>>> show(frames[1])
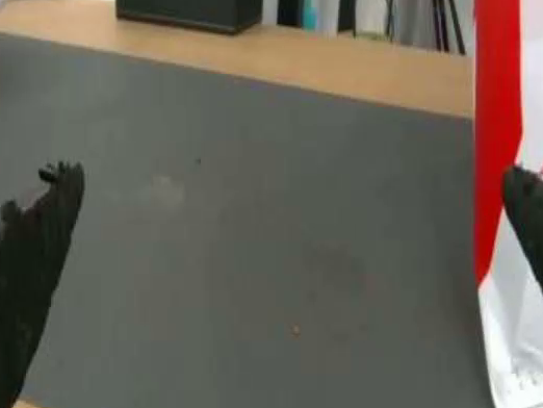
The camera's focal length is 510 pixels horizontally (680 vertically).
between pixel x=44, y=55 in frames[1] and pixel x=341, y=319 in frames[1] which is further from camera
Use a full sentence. In terms of distance to the camera, between pixel x=44, y=55 in frames[1] and pixel x=341, y=319 in frames[1] the larger belongs to pixel x=44, y=55 in frames[1].
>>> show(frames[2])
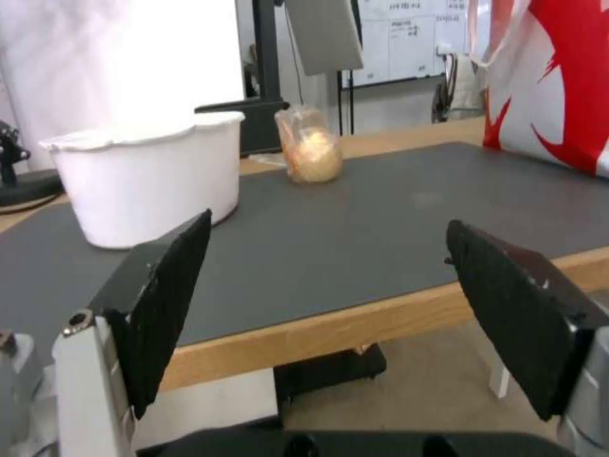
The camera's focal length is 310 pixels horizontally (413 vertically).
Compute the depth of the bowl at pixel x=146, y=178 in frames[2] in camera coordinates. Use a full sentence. The photo places the bowl at pixel x=146, y=178 in frames[2] at a depth of 12 inches.
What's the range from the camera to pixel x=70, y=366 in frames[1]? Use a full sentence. Looking through the camera, pixel x=70, y=366 in frames[1] is about 10 inches away.
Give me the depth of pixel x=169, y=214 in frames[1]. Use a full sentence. The distance between the lens and pixel x=169, y=214 in frames[1] is 14 inches.
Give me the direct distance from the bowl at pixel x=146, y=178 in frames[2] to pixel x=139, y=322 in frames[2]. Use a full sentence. A straight line from the bowl at pixel x=146, y=178 in frames[2] to pixel x=139, y=322 in frames[2] would be 11 inches long.
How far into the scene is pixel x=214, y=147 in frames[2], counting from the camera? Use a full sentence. The range from the camera to pixel x=214, y=147 in frames[2] is 14 inches.
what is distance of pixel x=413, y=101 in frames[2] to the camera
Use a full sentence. Looking through the camera, pixel x=413, y=101 in frames[2] is about 129 inches away.
